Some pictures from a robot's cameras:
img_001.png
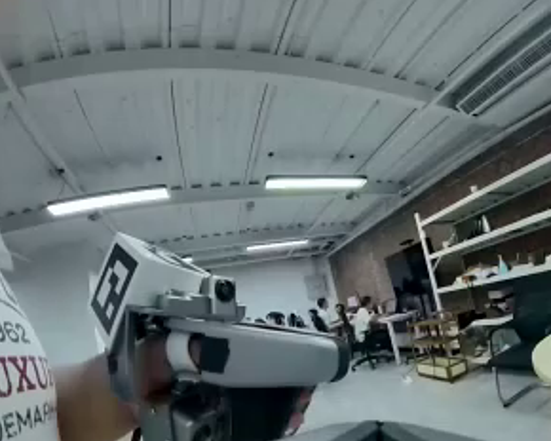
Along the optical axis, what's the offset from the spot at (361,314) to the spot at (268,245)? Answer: 1.31 m
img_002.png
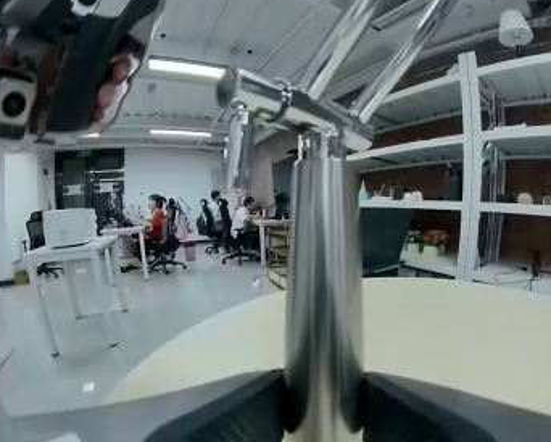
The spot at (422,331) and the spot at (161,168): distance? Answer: 5.87 m
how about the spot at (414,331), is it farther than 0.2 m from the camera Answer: yep
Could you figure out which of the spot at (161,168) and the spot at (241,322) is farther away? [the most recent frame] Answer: the spot at (161,168)
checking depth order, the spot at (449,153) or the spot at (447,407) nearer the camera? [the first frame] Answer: the spot at (447,407)
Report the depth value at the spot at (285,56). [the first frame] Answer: 2.01 m
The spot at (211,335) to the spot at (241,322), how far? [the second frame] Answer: 0.06 m
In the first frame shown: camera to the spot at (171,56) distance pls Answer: 1.83 m
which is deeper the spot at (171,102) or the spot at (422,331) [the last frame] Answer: the spot at (171,102)
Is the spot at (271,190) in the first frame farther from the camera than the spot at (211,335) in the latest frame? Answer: yep
